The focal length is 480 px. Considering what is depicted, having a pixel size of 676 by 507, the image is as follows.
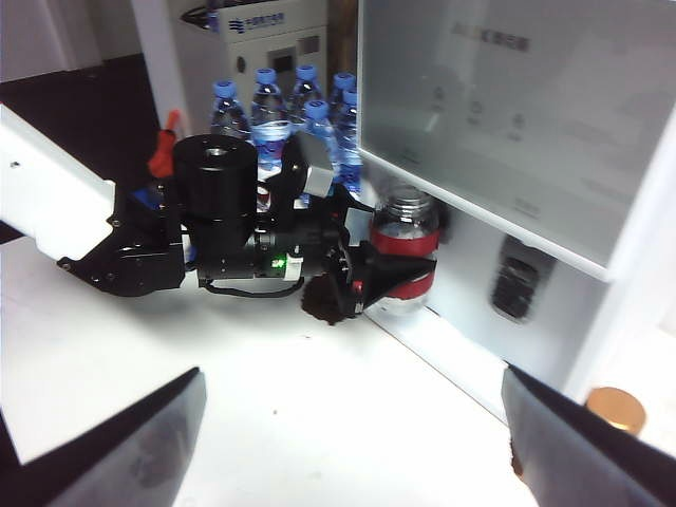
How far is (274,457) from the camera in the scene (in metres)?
0.44

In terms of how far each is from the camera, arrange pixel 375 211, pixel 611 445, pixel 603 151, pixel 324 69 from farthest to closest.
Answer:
pixel 324 69, pixel 375 211, pixel 603 151, pixel 611 445

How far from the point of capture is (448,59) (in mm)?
328

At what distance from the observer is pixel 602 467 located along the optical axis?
0.243 feet

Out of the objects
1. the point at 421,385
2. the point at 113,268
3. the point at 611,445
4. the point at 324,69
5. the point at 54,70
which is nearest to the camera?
the point at 611,445

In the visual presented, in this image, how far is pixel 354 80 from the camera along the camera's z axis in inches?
30.85

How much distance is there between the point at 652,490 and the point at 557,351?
382 mm

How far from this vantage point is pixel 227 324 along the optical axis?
568 mm

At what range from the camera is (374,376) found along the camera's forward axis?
0.51m

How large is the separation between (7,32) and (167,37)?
1.93 metres

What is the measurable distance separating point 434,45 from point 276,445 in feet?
1.20

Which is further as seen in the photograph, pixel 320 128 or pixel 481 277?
pixel 320 128

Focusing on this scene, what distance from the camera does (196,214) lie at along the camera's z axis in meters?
0.36

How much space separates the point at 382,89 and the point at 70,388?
432 millimetres

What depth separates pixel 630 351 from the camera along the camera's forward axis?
496mm

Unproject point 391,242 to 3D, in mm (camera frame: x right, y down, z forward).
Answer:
(42, -9, 427)

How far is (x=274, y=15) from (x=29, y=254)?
1494 millimetres

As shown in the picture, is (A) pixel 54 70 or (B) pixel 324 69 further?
(A) pixel 54 70

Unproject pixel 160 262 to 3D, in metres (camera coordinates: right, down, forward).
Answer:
(-0.141, 0.008, 0.369)

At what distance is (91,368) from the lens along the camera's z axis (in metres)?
0.52

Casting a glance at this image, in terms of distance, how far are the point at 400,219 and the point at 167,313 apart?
32.6 centimetres

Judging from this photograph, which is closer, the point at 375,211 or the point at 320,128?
the point at 375,211

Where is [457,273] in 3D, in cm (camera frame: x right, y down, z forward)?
(11.2, 2.0, 47.3)
